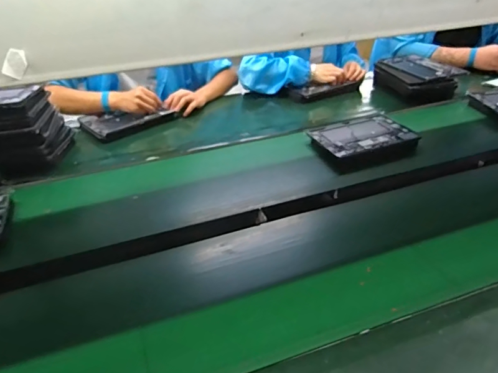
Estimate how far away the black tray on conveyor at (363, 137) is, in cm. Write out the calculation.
Opposite edges: (320, 154), (415, 131)
Physical span ~ 26.5 cm
Span in the image = sqrt((415 - 320)**2 + (154 - 131)**2) = 98 px
Focal length ~ 380 px
Distance from the camera = focal length * physical span / span in the image = 380 * 26.5 / 98 = 102.8 cm
